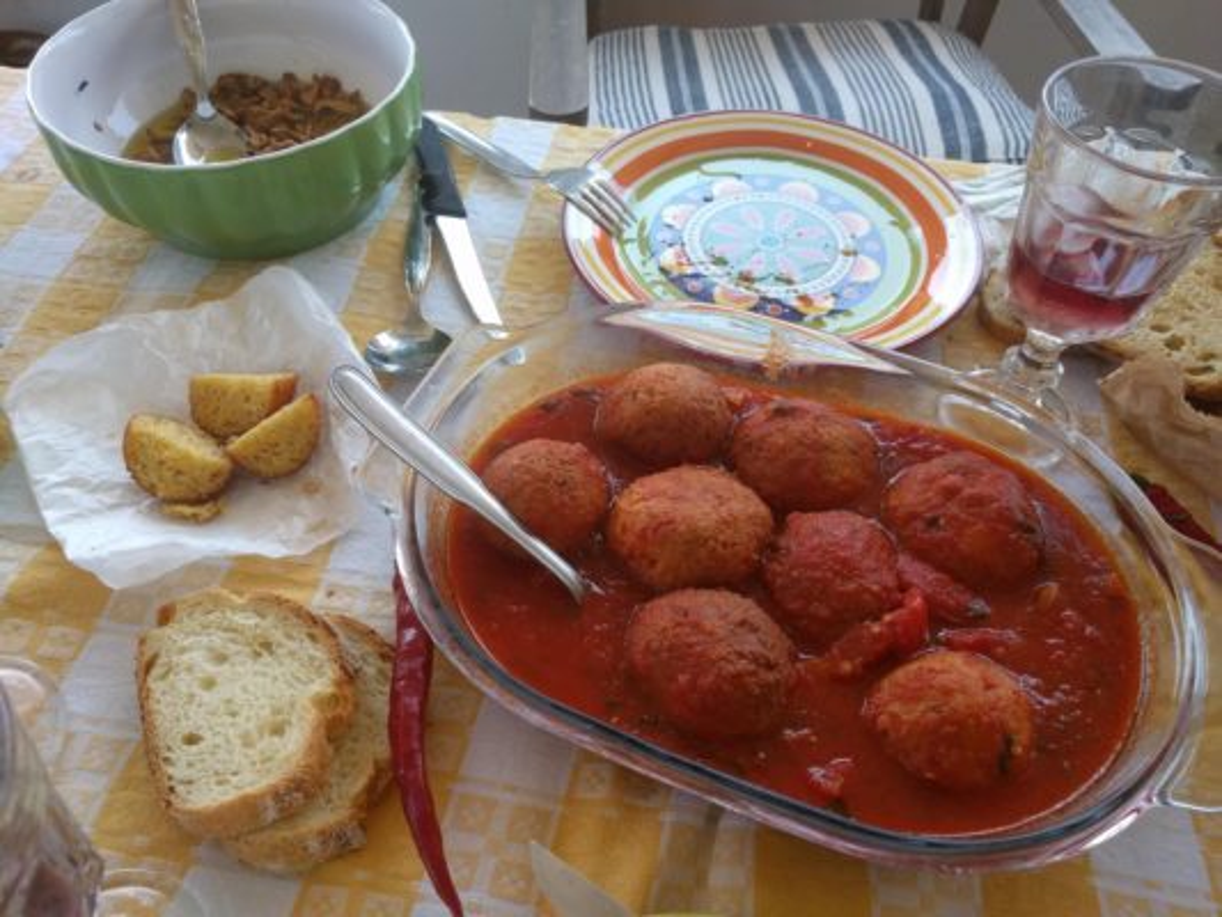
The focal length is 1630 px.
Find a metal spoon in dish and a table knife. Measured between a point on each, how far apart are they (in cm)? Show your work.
Metal spoon in dish: pixel (441, 468), depth ≈ 74.0 cm
Table knife: pixel (452, 223), depth ≈ 97.6 cm
Difference in the image plane ≈ 14.6 cm
Depth difference = 97.6 - 74.0 = 23.6 cm
Total distance = √(difference in the image plane² + depth difference²) = √(14.6² + 23.6²) = 27.8 cm
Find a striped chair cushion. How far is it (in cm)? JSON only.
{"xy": [819, 81], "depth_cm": 133.4}
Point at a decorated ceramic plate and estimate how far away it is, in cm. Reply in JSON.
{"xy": [785, 228], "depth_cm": 99.2}
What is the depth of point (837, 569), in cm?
73.5
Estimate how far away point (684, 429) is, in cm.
79.0
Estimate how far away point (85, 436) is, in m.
0.85
